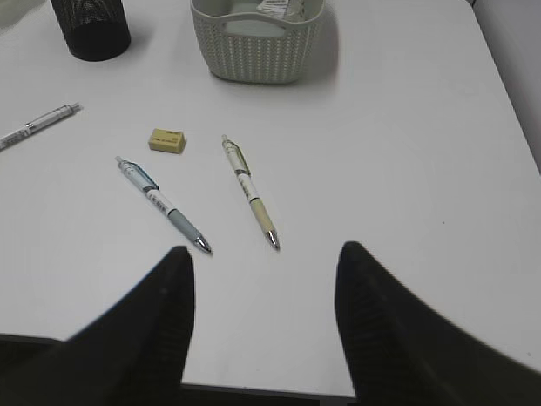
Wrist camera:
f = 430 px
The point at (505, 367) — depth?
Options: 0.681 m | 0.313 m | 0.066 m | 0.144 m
0.066 m
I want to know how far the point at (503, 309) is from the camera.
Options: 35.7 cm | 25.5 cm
35.7 cm
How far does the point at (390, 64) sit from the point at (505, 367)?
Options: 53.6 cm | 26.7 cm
53.6 cm
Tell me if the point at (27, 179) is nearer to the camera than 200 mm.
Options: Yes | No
No
